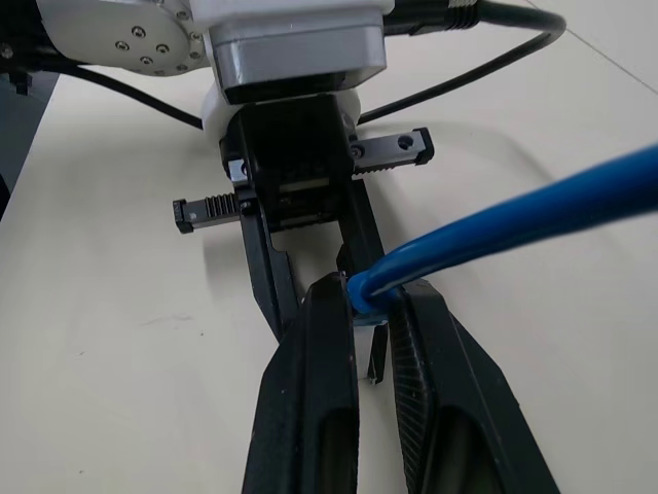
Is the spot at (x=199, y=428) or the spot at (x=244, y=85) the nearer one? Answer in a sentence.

That would be the spot at (x=244, y=85).

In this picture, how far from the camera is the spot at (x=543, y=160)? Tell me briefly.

235 millimeters from the camera.

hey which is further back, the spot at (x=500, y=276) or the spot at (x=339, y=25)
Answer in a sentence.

The spot at (x=500, y=276) is farther.

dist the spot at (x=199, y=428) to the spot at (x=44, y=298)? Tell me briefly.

Looks like 101 millimeters.

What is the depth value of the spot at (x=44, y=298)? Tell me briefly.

About 186 millimeters from the camera.

